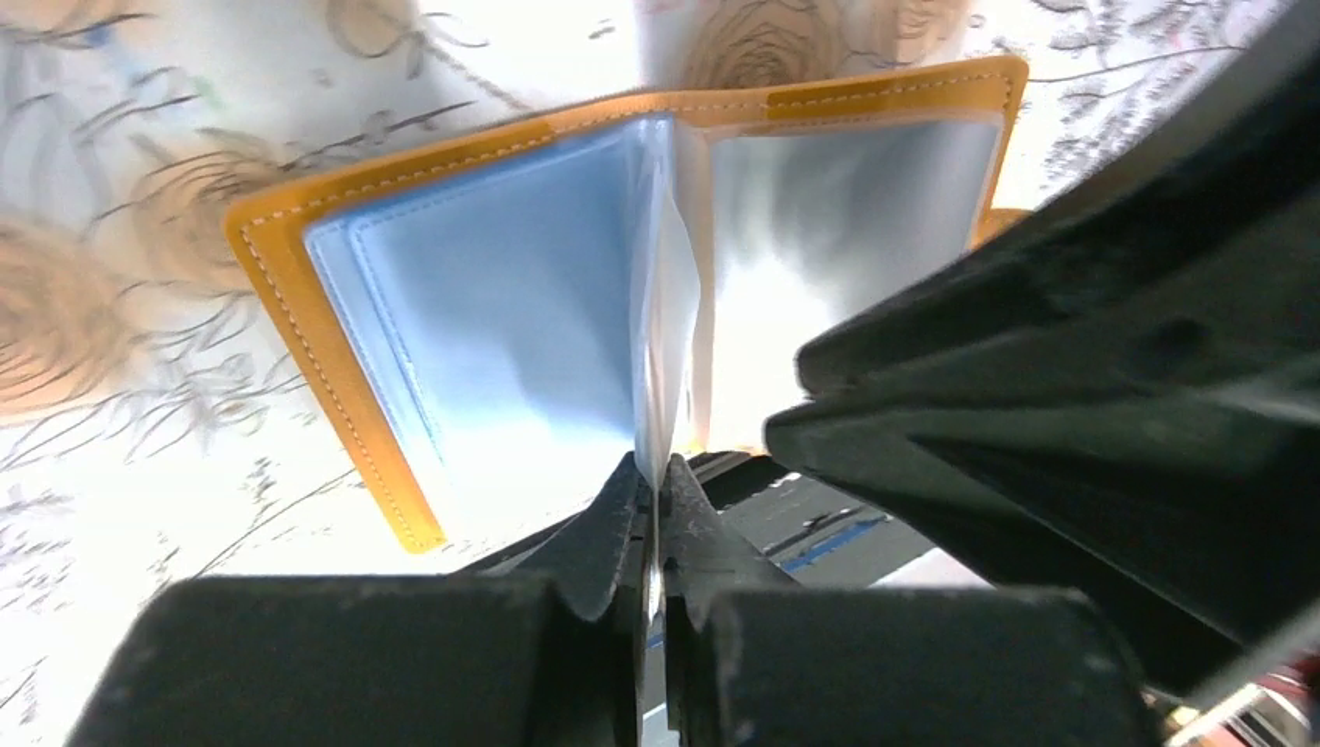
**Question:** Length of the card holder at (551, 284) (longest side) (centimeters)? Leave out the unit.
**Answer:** 16.6

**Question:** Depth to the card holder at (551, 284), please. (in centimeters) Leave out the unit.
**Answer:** 14.1

